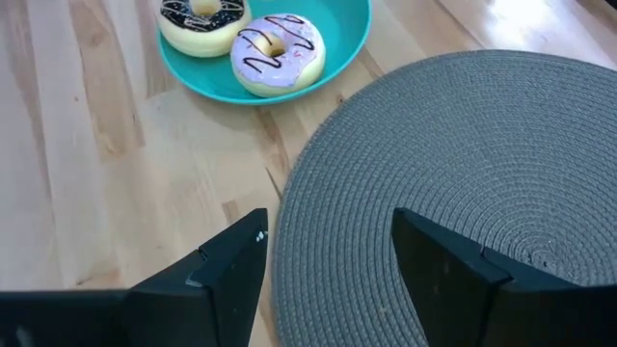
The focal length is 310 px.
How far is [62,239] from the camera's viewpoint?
9.67 inches

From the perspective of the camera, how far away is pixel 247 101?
256 mm

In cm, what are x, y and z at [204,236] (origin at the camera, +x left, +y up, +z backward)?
(7.7, -4.8, -23.9)

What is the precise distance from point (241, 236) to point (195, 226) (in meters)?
0.176

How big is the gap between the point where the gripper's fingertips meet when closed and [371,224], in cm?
13.2

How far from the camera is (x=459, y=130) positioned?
0.847 feet

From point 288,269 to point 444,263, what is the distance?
0.540 feet

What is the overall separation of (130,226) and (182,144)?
79mm

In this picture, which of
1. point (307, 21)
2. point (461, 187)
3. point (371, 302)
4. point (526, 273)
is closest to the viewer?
point (526, 273)

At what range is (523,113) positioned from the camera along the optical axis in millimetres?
260

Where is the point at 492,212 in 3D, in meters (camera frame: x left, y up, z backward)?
(-0.138, -0.029, -0.232)

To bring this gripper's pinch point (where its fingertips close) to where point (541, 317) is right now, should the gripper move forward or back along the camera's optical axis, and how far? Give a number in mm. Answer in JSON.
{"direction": "back", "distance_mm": 60}

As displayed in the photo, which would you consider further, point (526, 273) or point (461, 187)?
point (461, 187)

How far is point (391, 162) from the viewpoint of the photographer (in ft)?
0.825

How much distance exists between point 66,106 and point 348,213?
0.281 meters

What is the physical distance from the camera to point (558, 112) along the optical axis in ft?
0.848

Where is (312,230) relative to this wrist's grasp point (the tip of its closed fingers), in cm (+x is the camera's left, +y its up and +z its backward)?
(0.5, -2.4, -12.6)

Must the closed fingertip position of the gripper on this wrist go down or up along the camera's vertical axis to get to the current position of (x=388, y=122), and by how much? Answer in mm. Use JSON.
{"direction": "up", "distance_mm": 61}

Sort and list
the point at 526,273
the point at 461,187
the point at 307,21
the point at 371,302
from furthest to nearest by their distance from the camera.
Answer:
the point at 307,21, the point at 461,187, the point at 371,302, the point at 526,273

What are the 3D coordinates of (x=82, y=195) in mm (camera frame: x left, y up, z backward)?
(185, -18, -259)

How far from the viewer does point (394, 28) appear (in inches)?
11.91

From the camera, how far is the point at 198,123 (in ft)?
0.910

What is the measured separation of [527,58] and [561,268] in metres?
0.183

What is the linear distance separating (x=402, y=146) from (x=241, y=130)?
0.446ft

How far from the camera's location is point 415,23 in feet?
0.995

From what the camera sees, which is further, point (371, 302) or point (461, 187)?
point (461, 187)
